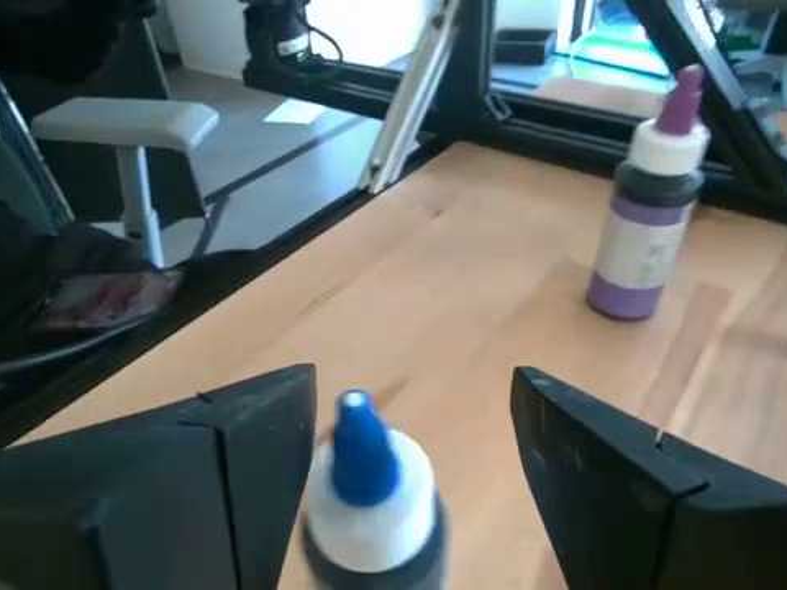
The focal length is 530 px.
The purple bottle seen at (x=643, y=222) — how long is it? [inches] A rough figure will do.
approx. 5 inches
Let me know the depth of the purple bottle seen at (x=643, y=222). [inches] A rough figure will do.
approx. 9 inches
